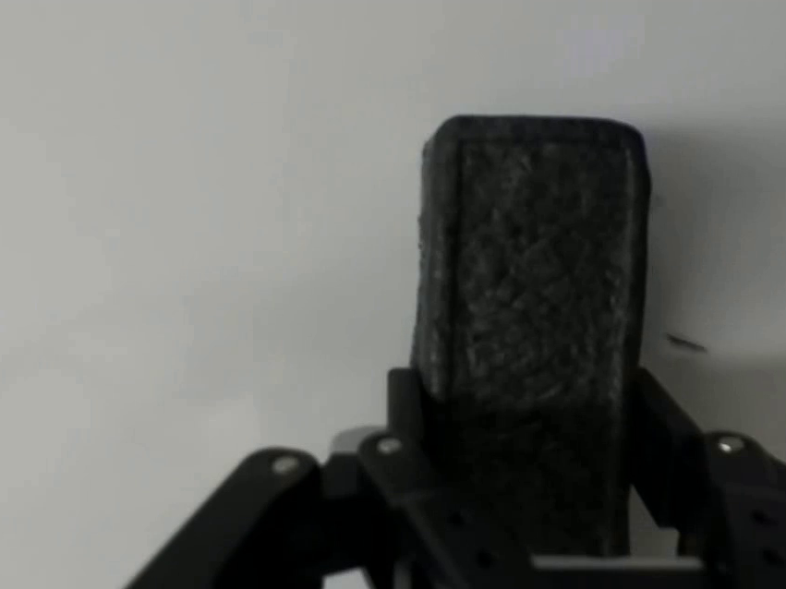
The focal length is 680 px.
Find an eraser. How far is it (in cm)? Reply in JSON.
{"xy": [538, 269], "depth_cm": 14.5}
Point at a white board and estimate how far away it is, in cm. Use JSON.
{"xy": [118, 232], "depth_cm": 18.9}
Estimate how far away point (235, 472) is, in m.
0.12
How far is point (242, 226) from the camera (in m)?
0.19
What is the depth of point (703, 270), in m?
0.19
